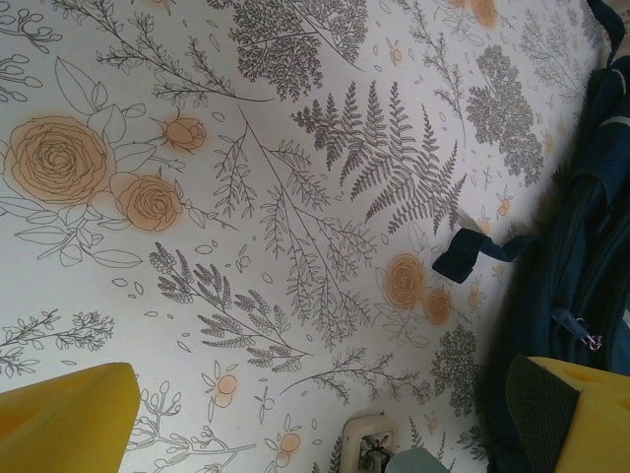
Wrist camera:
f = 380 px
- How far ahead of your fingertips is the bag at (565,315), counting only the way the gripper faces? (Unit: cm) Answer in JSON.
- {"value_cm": 16.9}
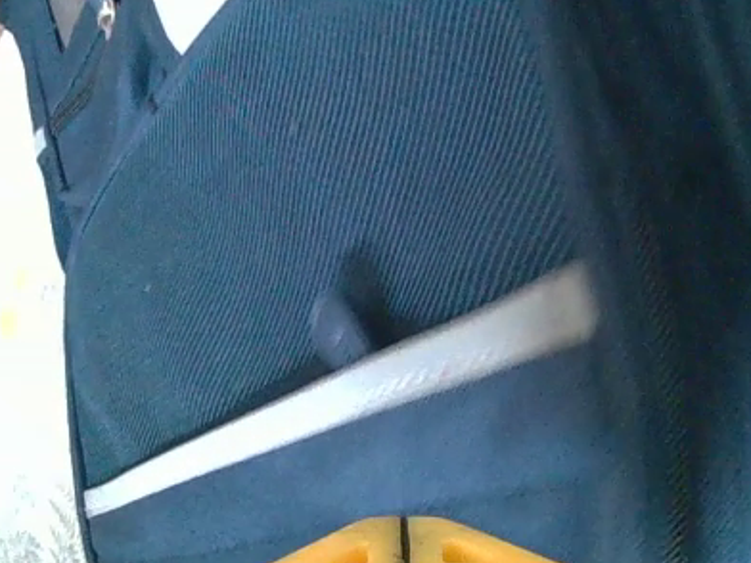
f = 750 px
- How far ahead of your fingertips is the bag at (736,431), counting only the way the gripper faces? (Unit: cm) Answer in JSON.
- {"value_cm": 2.7}
